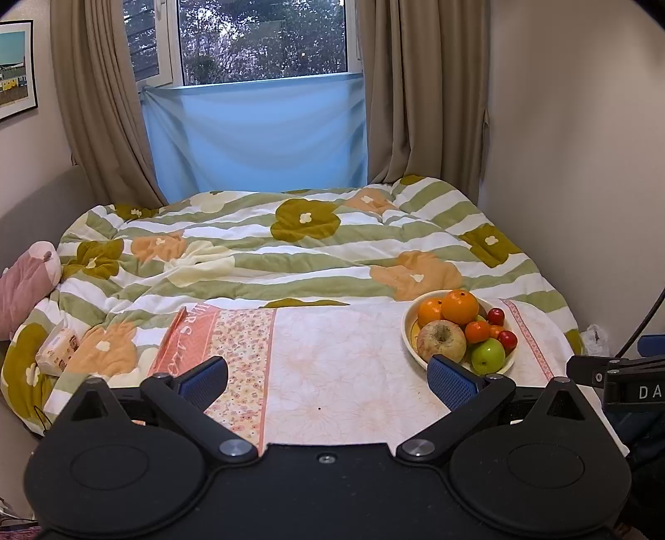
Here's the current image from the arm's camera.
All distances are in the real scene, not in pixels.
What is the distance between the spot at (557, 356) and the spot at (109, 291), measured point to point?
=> 1242 millimeters
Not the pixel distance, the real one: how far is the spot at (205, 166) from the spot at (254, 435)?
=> 1507 millimeters
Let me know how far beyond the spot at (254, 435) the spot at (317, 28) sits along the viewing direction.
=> 758 millimeters
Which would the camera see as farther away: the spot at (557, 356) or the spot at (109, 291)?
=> the spot at (109, 291)
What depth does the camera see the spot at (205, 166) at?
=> 1484 millimeters
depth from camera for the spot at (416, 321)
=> 512 millimeters
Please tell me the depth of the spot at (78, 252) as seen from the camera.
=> 939 millimeters
